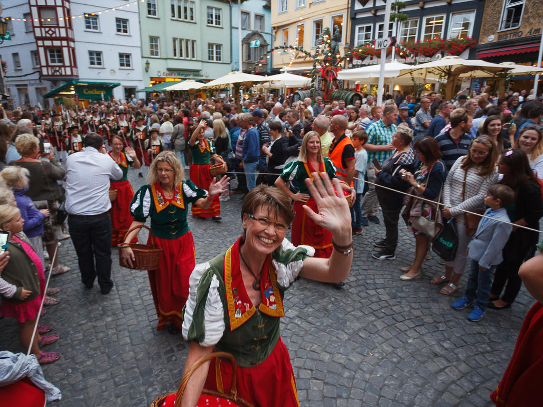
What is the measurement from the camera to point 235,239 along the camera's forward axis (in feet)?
20.1

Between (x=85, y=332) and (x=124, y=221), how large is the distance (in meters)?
2.60

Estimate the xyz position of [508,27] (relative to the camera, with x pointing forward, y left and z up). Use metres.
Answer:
(20.03, -13.96, 10.39)

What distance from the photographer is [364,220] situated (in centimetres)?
689

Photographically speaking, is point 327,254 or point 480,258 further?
point 327,254

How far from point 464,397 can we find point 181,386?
8.87 ft

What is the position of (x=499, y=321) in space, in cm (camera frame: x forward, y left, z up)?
(391, -263, -136)

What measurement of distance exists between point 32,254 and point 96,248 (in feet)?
4.16

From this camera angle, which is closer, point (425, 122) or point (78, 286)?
point (78, 286)

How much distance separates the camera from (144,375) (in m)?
3.13

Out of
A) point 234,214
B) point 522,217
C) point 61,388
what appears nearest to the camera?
point 61,388

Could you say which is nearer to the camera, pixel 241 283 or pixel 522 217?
pixel 241 283

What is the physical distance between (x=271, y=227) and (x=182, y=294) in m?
2.19

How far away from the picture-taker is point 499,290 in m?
4.17

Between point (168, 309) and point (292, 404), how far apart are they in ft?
6.70

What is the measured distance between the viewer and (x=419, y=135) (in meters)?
9.19

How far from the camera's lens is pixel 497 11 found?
66.0 feet

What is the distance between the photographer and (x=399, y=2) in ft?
64.9

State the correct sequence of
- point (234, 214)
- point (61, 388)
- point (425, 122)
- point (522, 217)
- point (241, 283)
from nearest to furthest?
1. point (241, 283)
2. point (61, 388)
3. point (522, 217)
4. point (234, 214)
5. point (425, 122)

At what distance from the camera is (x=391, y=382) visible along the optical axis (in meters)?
3.06

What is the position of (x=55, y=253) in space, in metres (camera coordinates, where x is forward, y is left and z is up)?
(4.65, 3.08, -0.71)

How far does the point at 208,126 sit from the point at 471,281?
755 cm

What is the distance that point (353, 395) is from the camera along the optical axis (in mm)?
2913
